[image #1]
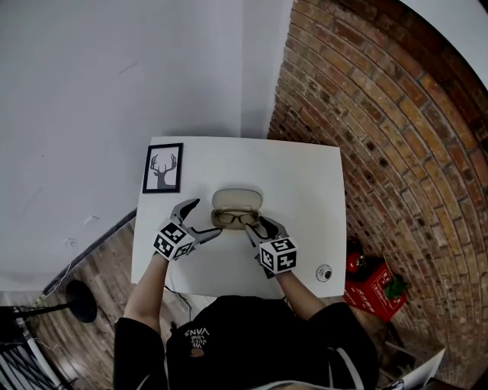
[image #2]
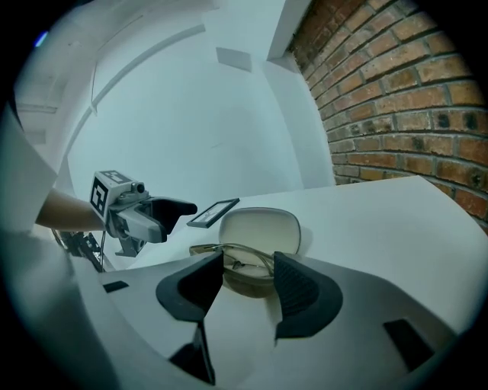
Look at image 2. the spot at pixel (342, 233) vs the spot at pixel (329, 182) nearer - The spot at pixel (342, 233)
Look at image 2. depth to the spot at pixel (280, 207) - 33cm
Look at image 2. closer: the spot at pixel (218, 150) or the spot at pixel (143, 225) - The spot at pixel (143, 225)
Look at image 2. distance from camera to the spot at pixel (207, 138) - 62cm
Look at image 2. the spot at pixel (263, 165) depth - 68cm
